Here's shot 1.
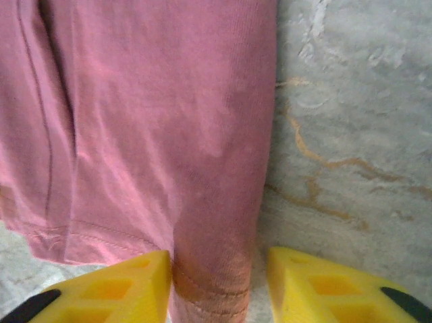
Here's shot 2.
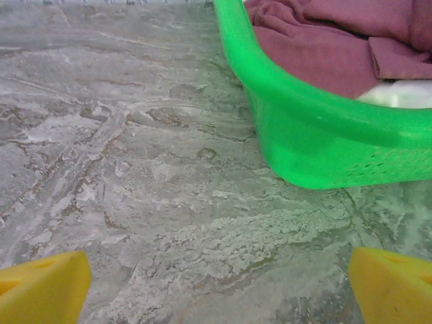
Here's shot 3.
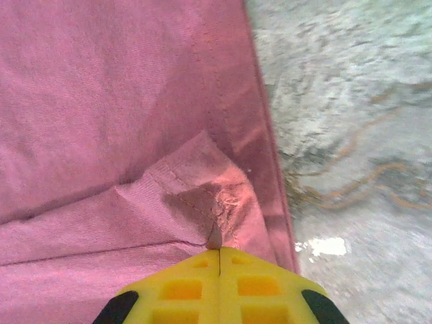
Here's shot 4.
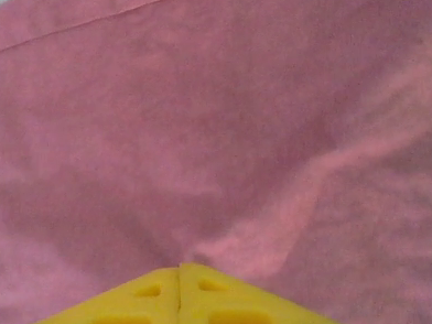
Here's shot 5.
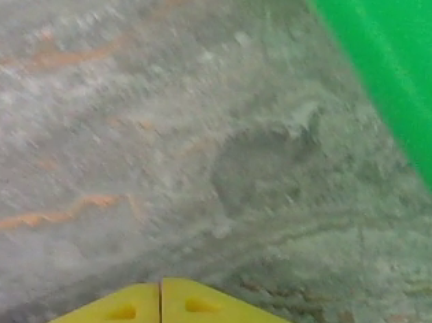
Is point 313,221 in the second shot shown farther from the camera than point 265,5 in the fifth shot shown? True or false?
True
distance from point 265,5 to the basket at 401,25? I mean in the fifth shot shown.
Approximately 0.035 meters
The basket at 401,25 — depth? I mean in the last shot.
Approximately 0.139 meters
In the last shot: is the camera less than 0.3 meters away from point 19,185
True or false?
True
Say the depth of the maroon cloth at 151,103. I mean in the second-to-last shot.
Approximately 0.151 meters
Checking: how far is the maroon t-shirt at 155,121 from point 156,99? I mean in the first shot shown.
Approximately 0.008 meters
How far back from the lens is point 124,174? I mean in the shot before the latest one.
Approximately 0.154 meters
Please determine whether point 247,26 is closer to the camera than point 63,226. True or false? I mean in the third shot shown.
True
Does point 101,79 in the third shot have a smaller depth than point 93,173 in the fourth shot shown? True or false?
True
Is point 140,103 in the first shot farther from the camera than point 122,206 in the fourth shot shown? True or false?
False
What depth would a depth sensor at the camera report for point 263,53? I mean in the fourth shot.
Approximately 0.146 meters
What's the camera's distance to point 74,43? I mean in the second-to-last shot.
Approximately 0.153 meters
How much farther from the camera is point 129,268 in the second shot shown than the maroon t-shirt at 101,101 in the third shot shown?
0.035 meters
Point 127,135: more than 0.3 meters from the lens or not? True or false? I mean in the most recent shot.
False
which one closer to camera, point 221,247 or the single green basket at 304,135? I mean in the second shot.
The single green basket at 304,135
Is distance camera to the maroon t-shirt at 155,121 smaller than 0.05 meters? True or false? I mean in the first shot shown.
False
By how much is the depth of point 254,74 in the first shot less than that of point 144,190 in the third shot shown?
0.036 meters
